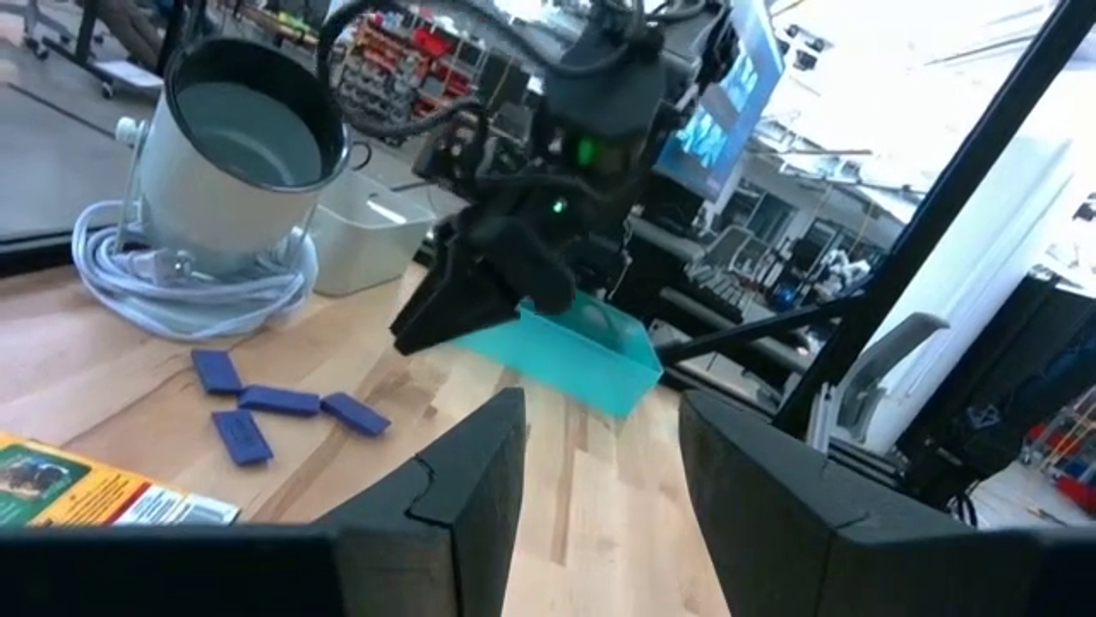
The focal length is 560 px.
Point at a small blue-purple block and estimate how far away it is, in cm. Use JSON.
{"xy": [345, 408], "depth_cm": 35.6}
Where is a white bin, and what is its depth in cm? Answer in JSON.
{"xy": [382, 228], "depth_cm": 55.7}
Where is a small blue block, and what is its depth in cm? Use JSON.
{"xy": [249, 451], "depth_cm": 29.0}
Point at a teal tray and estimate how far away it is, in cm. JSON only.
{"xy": [584, 350], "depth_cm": 57.0}
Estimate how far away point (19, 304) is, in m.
0.321
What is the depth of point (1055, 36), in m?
0.589
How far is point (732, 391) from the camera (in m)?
0.789
